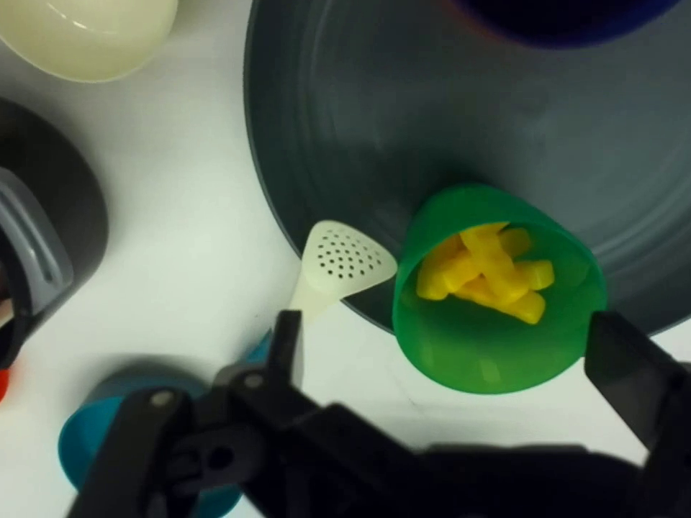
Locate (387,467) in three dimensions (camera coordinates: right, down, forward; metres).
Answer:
(0.007, 0.033, 0.083)

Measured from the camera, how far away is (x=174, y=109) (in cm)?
25.3

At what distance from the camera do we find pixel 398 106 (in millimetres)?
246

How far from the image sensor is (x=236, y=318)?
30.2 centimetres

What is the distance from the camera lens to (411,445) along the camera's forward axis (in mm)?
344

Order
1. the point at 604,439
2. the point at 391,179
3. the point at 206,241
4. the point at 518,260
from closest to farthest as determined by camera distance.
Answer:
the point at 518,260
the point at 391,179
the point at 206,241
the point at 604,439

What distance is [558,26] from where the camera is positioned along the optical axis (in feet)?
0.486

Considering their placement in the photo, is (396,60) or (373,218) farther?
(373,218)

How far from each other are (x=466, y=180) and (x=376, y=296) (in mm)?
72

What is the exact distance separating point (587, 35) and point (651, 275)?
175mm

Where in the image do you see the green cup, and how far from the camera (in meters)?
(489,360), 0.230 meters

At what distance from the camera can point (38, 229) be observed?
0.185m

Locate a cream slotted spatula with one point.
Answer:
(341,262)

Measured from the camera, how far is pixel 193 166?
0.264 metres

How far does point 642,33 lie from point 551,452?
209 millimetres

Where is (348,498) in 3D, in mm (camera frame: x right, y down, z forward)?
(0, 38, 83)

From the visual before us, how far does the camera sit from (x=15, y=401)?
0.336 meters

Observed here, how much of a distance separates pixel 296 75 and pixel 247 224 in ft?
0.270

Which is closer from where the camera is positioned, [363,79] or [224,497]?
[363,79]
